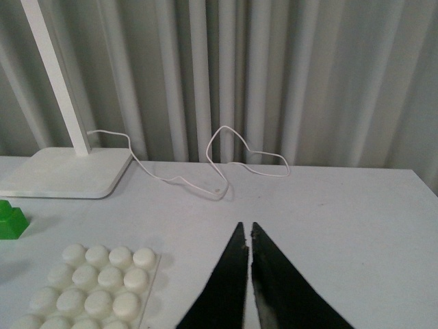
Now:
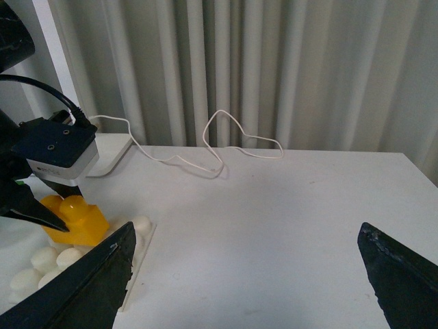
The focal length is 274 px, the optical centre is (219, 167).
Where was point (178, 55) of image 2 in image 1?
[180, 69]
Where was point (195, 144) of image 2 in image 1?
[198, 159]
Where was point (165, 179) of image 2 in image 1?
[168, 202]
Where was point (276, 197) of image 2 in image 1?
[284, 222]
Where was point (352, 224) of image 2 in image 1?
[364, 254]
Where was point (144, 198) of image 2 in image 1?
[146, 224]
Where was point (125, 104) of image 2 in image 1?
[125, 119]
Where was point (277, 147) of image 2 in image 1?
[283, 162]
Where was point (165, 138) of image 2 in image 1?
[166, 152]
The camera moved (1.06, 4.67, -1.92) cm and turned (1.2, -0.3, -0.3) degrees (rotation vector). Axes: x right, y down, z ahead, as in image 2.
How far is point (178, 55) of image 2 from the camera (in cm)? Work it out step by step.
Match in image 1: (180, 69)
Lens distortion: small
Without the rotation = (180, 69) rotated by (-1.2, 0.3, 0.3) degrees = (182, 75)
Shift in y = 75 - 55 = 20 px
Pixels from centre = 75 - 167 = -92 px
Depth = (focal length * move down - pixels from centre * move ahead) / shift = (274 * 4.67 - (-92) * (-1.92)) / 20 = (1279.58 - 176.64) / 20 = 1102.94 / 20 = 55.1 cm
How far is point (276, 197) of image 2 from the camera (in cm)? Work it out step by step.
Match in image 1: (284, 222)
Lens distortion: small
Without the rotation = (284, 222) rotated by (-1.2, 0.3, 0.3) degrees = (286, 228)
Shift in y = 228 - 197 = 31 px
Pixels from centre = 228 - 167 = 61 px
Depth = (focal length * move down - pixels from centre * move ahead) / shift = (274 * 4.67 - 61 * (-1.92)) / 31 = (1279.58 - (-117.12)) / 31 = 1396.7 / 31 = 45.1 cm
